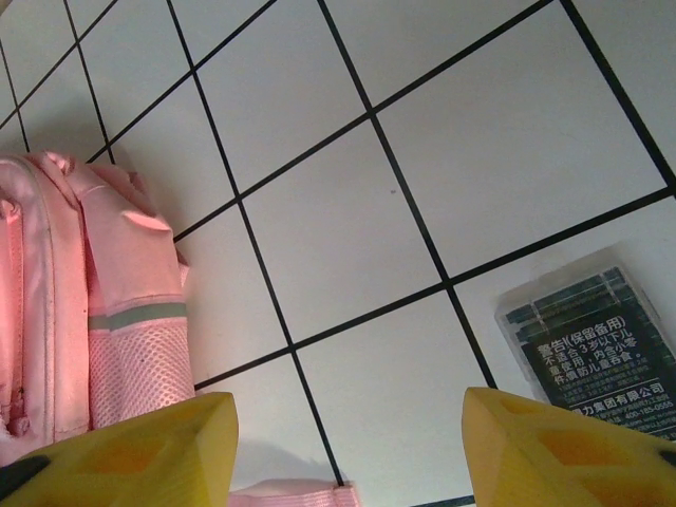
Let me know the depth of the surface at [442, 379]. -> 20.8 centimetres
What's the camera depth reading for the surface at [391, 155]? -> 22.0 centimetres
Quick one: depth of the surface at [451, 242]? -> 20.6 centimetres
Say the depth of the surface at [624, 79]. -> 17.4 centimetres
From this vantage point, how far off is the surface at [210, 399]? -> 8.3 centimetres
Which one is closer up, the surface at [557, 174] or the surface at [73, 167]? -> The surface at [557, 174]
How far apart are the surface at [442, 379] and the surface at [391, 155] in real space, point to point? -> 11.8 centimetres
